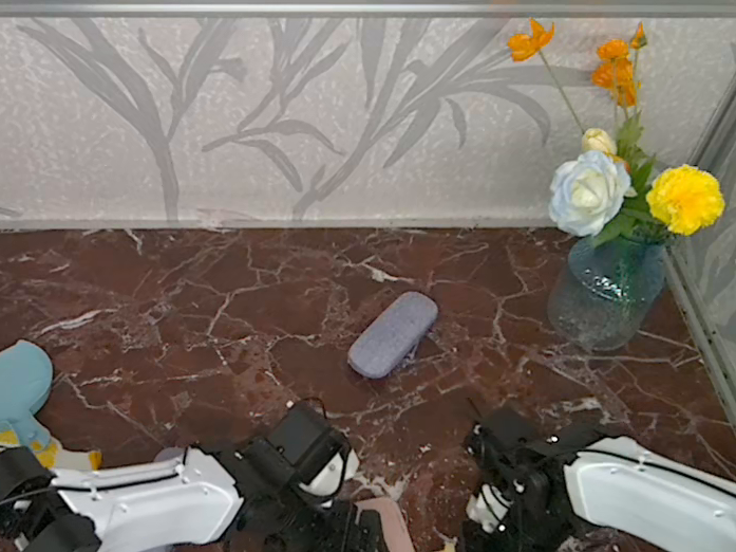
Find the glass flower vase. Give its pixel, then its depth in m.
(604, 289), 1.009 m
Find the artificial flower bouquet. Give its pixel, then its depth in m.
(642, 209), 0.862 m
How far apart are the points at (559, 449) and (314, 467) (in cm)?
22.0
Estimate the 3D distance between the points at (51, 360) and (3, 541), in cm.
55.1
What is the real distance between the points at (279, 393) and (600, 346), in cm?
45.1
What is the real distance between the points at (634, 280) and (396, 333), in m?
0.310
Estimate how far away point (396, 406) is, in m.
1.026
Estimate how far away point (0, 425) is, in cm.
95.8
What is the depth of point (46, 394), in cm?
102.3
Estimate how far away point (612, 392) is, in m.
1.042
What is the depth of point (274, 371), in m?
1.063
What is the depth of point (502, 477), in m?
0.731
